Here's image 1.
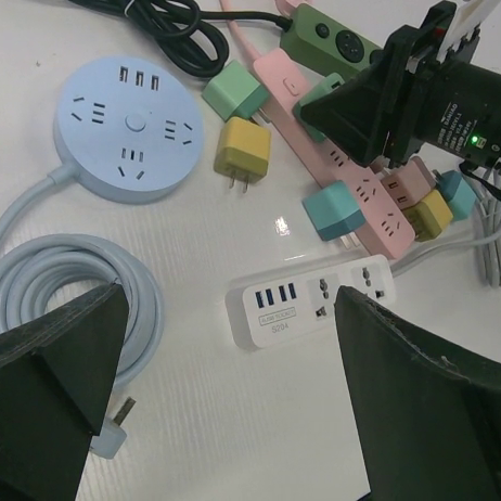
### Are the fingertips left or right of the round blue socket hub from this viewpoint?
right

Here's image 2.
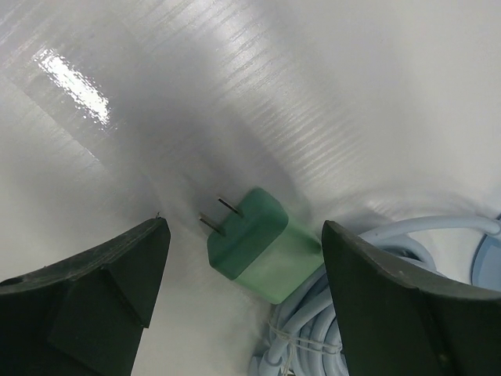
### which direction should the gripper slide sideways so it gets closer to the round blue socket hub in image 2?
right

